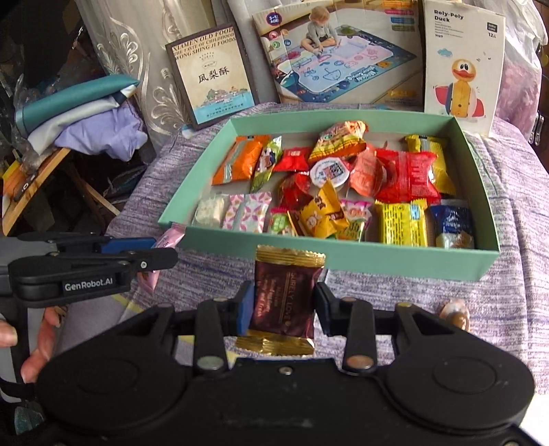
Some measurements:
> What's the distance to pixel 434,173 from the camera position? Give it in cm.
28.3 centimeters
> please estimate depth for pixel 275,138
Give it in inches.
16.5 inches
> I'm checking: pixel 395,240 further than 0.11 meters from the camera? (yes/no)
yes
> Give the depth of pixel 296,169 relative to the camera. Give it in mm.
352 millimeters
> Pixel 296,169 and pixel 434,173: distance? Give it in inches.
7.5 inches
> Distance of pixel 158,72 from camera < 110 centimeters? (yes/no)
yes
